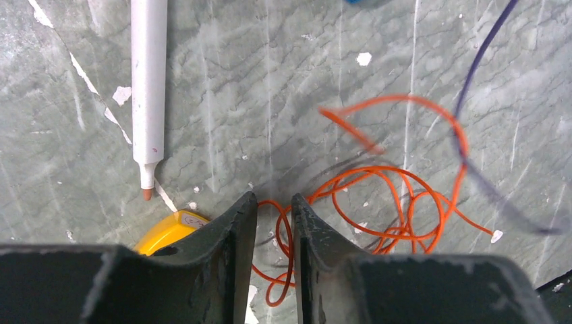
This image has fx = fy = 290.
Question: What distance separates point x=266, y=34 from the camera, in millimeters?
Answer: It's roughly 130 millimeters from the lens.

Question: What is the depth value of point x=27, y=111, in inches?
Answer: Estimated at 4.7 inches.

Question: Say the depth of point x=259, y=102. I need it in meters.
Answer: Close to 0.138 meters.

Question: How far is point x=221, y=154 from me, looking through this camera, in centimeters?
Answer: 14.2 centimeters.

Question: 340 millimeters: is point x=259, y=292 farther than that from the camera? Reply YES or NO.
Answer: NO

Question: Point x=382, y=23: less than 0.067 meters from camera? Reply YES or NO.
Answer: NO

